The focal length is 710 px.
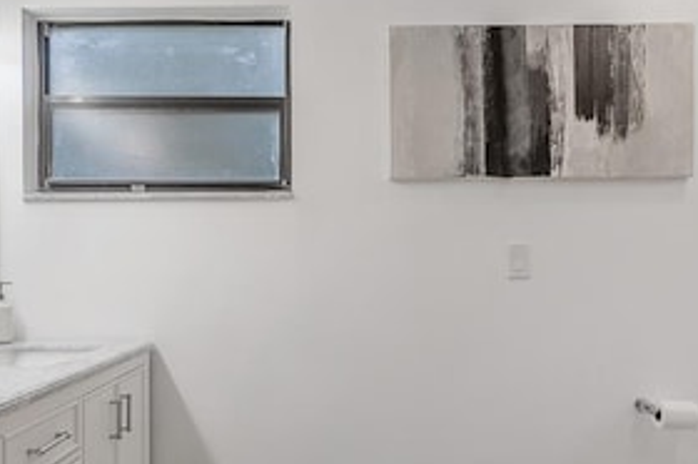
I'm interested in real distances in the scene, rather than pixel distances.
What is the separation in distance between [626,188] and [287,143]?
1.17 metres

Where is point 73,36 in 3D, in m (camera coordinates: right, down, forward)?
(-0.98, -0.69, 2.53)

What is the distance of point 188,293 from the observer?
7.85ft

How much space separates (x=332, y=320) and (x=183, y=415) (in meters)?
0.60

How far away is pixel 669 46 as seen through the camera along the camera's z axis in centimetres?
243

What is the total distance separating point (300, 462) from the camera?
236 centimetres

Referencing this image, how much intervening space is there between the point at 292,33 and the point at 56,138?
36.0 inches

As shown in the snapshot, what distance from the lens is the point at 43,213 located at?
7.88 ft

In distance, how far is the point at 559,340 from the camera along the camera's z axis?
2.40 meters

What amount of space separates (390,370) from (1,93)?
163 centimetres

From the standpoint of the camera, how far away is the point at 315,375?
238 centimetres

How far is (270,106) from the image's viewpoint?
252cm

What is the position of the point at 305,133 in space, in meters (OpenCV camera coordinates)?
(-0.15, -0.33, 2.43)

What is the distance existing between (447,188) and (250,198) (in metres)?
0.67

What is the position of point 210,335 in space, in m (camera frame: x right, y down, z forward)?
(-0.47, 0.36, 2.39)

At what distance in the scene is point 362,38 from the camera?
245cm

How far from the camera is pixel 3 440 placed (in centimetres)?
131

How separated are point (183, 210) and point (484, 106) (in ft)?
3.54
